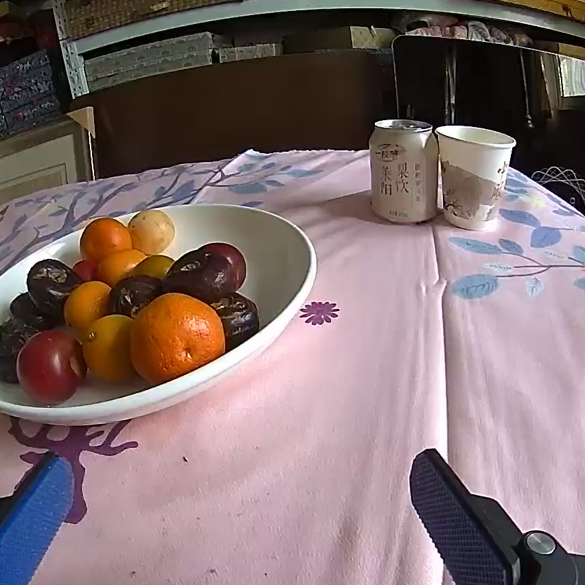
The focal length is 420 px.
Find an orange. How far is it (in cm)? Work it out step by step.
Location: (177, 334)
Edge pixels: (130, 356), (216, 313)
Apparent size = sqrt((216 - 130)**2 + (356 - 313)**2) = 96 px
True size ~ 4.5 cm
Depth = focal length * true size / apparent size = 420 * 4.5 / 96 = 19.7 cm
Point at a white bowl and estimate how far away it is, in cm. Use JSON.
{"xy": [280, 257], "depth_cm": 29.8}
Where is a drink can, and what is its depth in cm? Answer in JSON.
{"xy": [402, 145], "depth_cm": 31.6}
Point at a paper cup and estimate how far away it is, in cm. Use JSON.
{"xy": [474, 158], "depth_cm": 28.7}
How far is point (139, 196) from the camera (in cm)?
50.9
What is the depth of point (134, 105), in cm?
106.4
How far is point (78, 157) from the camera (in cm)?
110.5
